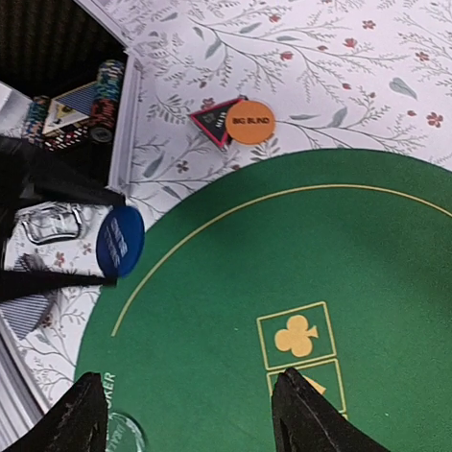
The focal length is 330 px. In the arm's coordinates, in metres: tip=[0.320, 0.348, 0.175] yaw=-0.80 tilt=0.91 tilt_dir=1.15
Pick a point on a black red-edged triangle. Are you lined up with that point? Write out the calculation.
Black red-edged triangle: at (209, 120)
Going straight down, the gripper lands at: (281, 356)
Gap right in the picture: about -0.043 m
Gap up in the picture: about 0.227 m
Picture right, in the arm's axes = (cos(yaw), sin(yaw)) = (cos(-0.80), sin(-0.80)) = (0.697, -0.717)
Picture up, in the arm's axes = (-sin(yaw), cos(yaw)) = (0.717, 0.697)
Move = gap right * picture right + gap up * picture up = -0.043 * (0.697, -0.717) + 0.227 * (0.717, 0.697) = (0.133, 0.189) m
Target = tip + move = (0.320, 0.348) + (0.133, 0.189) = (0.453, 0.537) m
Length of the move = sqrt(0.133^2 + 0.189^2) = 0.231 m
Lined up (within 0.02 m)? 0.231 >= 0.02, so no
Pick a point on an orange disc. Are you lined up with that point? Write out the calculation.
Orange disc: at (250, 120)
Going straight down, the gripper lands at: (281, 356)
Gap right in the picture: about -0.001 m
Gap up in the picture: about 0.213 m
Picture right, in the arm's axes = (cos(yaw), sin(yaw)) = (cos(-0.80), sin(-0.80)) = (0.697, -0.717)
Picture up, in the arm's axes = (-sin(yaw), cos(yaw)) = (0.717, 0.697)
Move = gap right * picture right + gap up * picture up = -0.001 * (0.697, -0.717) + 0.213 * (0.717, 0.697) = (0.152, 0.149) m
Target = tip + move = (0.320, 0.348) + (0.152, 0.149) = (0.472, 0.497) m
Length of the move = sqrt(0.152^2 + 0.149^2) = 0.213 m
Lined up (within 0.02 m)? 0.213 >= 0.02, so no
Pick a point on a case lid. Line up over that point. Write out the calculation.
Case lid: at (43, 43)
Going straight down, the gripper lands at: (281, 356)
Gap right in the picture: about -0.234 m
Gap up in the picture: about 0.381 m
Picture right, in the arm's axes = (cos(yaw), sin(yaw)) = (cos(-0.80), sin(-0.80)) = (0.697, -0.717)
Picture up, in the arm's axes = (-sin(yaw), cos(yaw)) = (0.717, 0.697)
Move = gap right * picture right + gap up * picture up = -0.234 * (0.697, -0.717) + 0.381 * (0.717, 0.697) = (0.110, 0.433) m
Target = tip + move = (0.320, 0.348) + (0.110, 0.433) = (0.430, 0.781) m
Length of the move = sqrt(0.110^2 + 0.433^2) = 0.447 m
Lined up to begin with (within 0.02 m)? 0.447 >= 0.02, so no
